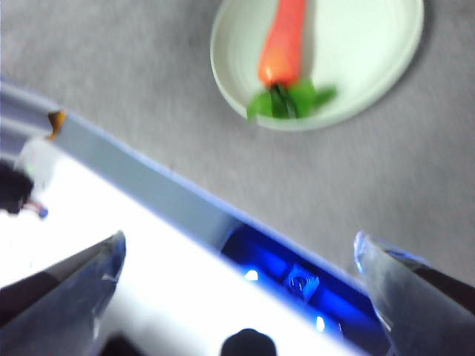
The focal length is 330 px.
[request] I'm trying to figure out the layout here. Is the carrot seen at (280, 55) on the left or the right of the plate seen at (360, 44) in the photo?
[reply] left
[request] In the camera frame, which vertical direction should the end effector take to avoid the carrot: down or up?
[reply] down
